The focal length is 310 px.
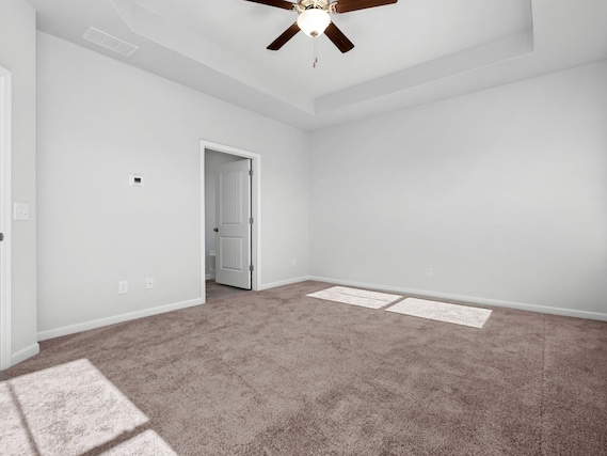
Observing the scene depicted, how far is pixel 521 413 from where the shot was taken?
165 centimetres

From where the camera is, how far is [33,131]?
248 centimetres

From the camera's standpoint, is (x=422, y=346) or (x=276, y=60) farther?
(x=276, y=60)

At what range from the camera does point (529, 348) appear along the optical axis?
2.53 m

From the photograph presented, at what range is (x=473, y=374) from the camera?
2.10 metres

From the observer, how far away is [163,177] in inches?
145

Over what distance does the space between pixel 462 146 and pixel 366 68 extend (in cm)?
161

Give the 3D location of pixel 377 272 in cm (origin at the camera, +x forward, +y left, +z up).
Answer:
(490, -116, -70)

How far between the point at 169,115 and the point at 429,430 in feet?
12.7

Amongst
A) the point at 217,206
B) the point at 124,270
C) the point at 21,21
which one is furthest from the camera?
the point at 217,206

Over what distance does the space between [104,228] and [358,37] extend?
3.28 metres

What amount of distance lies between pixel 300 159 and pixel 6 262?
4.24 meters

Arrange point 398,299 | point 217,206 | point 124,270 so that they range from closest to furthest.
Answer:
point 124,270, point 398,299, point 217,206

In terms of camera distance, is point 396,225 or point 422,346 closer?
point 422,346

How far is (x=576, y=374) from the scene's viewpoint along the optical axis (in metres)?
2.09

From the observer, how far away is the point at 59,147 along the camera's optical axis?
2.89 meters

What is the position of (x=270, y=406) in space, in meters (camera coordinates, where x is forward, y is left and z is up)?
(1.73, 0.18, -0.99)

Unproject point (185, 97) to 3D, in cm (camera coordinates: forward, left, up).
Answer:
(387, 146, 161)

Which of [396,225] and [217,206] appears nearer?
[396,225]

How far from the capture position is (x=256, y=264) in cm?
491

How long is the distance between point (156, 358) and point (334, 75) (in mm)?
3791

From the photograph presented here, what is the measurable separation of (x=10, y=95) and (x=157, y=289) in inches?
86.3

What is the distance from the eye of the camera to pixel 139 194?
3.47 meters
